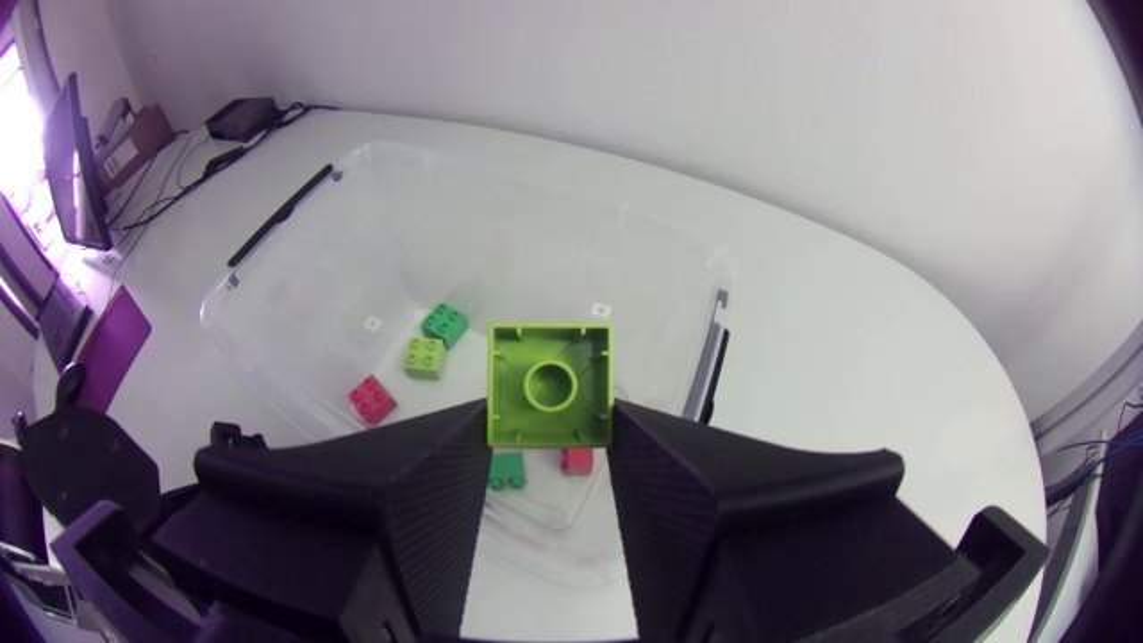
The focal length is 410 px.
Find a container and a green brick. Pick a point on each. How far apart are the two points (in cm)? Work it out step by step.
Container: at (422, 231), depth ≈ 31.2 cm
Green brick: at (549, 358), depth ≈ 10.7 cm
Offset across the image ≈ 12.7 cm
Depth offset = 31.2 − 10.7 = 20.5 cm
Distance = √(offset across the image² + depth offset²) = √(12.7² + 20.5²) = 24.1 cm
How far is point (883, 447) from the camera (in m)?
0.29
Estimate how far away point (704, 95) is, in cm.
44.1
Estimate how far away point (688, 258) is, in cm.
21.9
